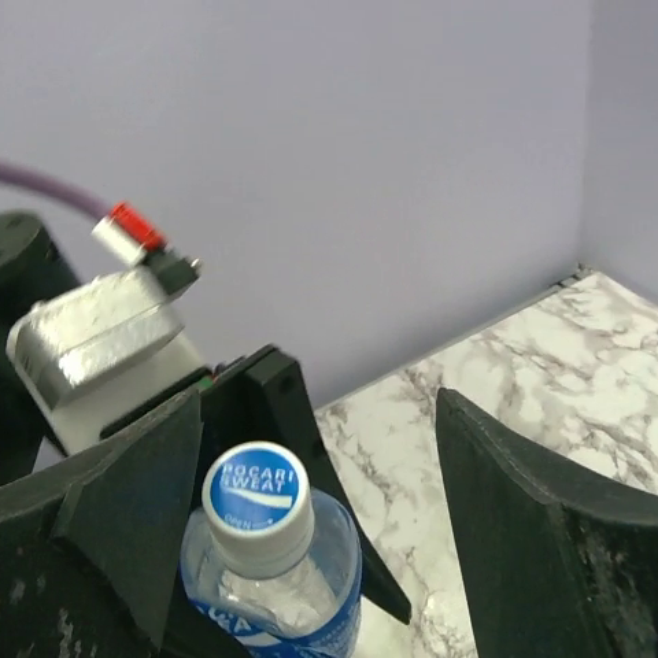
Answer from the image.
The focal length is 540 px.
Q: does the blue-labelled bottle at (270,551) fall within 2 cm of gripper tips
Write 1 for yes and 0 for no.
A: 0
Q: Measure how far the white bottle cap at (255,490) is from the gripper's fingertips.
A: 3 cm
